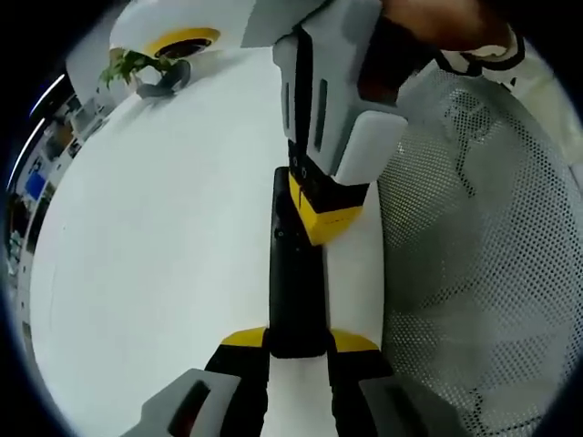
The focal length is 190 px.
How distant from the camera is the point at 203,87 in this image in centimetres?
30.8

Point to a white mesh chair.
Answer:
(474, 237)

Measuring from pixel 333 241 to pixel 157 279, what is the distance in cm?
16.5

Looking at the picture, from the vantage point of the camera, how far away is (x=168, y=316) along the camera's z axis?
0.127m

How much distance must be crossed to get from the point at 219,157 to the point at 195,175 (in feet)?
0.113

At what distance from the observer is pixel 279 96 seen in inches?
10.07

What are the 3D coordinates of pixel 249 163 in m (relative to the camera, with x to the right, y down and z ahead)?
(-0.054, -0.072, 0.190)

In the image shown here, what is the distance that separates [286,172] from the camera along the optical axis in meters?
0.171

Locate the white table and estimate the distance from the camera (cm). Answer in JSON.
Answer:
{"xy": [155, 254], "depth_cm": 14.9}

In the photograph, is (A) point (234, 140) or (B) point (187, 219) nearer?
(B) point (187, 219)

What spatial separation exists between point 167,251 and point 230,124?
0.186 m

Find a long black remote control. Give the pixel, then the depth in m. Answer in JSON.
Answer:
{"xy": [296, 282], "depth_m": 0.134}

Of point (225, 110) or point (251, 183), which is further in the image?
point (225, 110)

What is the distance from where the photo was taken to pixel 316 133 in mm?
67

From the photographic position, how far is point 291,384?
108mm

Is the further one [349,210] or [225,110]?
[225,110]

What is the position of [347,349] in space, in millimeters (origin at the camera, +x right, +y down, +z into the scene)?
(24, 59, 83)

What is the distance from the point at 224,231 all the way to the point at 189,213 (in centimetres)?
4.7

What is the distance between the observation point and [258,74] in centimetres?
31.6

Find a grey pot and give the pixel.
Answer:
[150,73]

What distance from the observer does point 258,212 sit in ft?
0.542
